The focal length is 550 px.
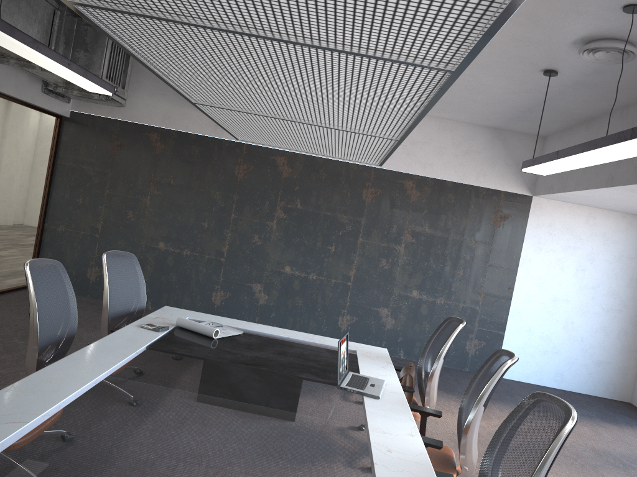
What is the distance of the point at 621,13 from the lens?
3.48 m

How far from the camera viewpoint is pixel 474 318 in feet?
25.0

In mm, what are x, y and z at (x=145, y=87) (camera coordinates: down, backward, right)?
(-2090, -7645, -2401)

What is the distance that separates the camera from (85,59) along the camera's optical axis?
5.62 m

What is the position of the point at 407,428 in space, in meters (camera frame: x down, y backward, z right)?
(0.98, -2.83, 0.46)

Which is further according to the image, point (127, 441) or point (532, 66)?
point (532, 66)

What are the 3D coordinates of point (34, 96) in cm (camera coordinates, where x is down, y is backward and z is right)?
(-175, -677, -349)

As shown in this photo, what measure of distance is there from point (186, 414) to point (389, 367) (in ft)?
6.20

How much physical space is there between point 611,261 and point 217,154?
560 cm

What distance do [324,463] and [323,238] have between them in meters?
5.46

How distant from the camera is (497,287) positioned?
7588 millimetres

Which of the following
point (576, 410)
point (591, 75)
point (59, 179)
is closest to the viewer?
point (591, 75)

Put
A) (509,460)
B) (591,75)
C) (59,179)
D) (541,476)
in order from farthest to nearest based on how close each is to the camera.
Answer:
(59,179), (591,75), (509,460), (541,476)

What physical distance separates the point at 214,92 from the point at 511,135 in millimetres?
5471

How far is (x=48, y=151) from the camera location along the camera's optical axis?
7.57 meters

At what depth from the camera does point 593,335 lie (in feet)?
24.8

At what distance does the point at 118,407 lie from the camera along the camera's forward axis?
2426mm

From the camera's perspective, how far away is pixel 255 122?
3.97 meters

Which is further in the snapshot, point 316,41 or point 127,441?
point 127,441

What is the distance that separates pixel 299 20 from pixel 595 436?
5740 mm

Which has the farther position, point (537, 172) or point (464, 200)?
point (464, 200)

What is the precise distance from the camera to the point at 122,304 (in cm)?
429

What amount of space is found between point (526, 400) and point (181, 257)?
5.98 meters
